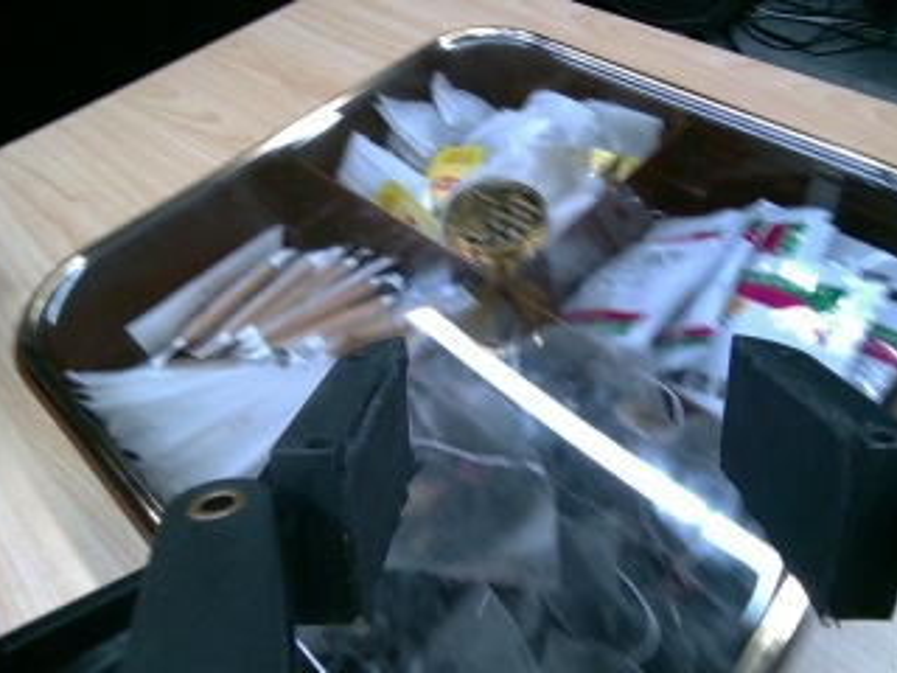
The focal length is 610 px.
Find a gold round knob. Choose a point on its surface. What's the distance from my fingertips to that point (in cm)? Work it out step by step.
Where the fingertips would meet: pixel (563, 371), depth ≈ 11.2 cm
Gold round knob: pixel (494, 214), depth ≈ 18.8 cm
Ahead = object depth − fingertip depth = 18.8 − 11.2 = 7.6 cm
Right of the fingertips ≈ -1.5 cm
Down from the fingertips ≈ -4.4 cm
Total distance = √(ahead² + right² + down²) = √(7.6² + (-1.5)² + (-4.4)²) = 8.9 cm
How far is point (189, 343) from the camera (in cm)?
22.7
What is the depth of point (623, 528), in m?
0.162
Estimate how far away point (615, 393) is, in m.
0.179
